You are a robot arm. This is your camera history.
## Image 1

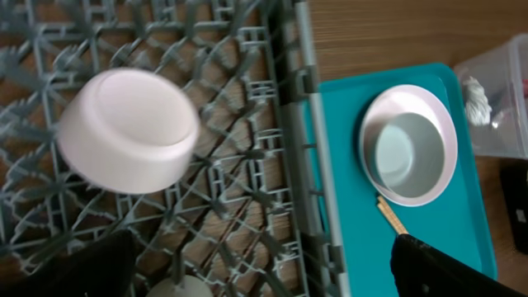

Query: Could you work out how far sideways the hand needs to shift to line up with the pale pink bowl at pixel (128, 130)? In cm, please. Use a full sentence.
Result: Lining my fingers up with the pale pink bowl at pixel (128, 130) takes a sideways move of 11.1 cm left.
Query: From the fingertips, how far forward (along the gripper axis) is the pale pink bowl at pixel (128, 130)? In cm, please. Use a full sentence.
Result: Looking down the gripper's axis, the fingertips are behind the pale pink bowl at pixel (128, 130) by 13.2 cm.
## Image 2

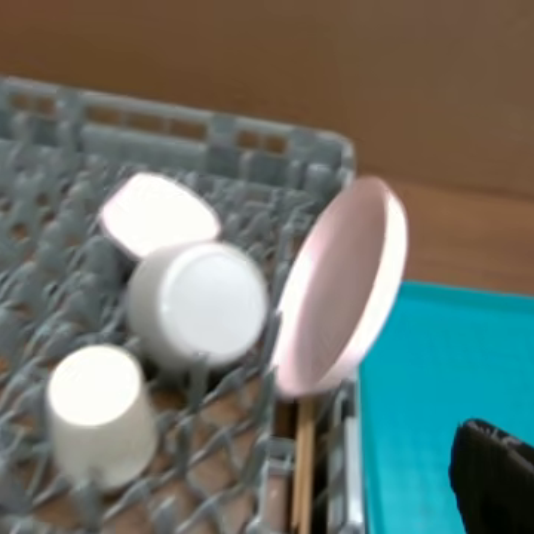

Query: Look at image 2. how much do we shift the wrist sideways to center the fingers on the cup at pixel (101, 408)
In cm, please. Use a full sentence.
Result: The horizontal offset in the image from the tool tip to the cup at pixel (101, 408) is 7.4 cm left.
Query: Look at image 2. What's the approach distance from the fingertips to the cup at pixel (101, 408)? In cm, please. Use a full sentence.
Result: Counting only the direction the gripper points, the cup at pixel (101, 408) is ahead of the jaw tips by 15.3 cm.
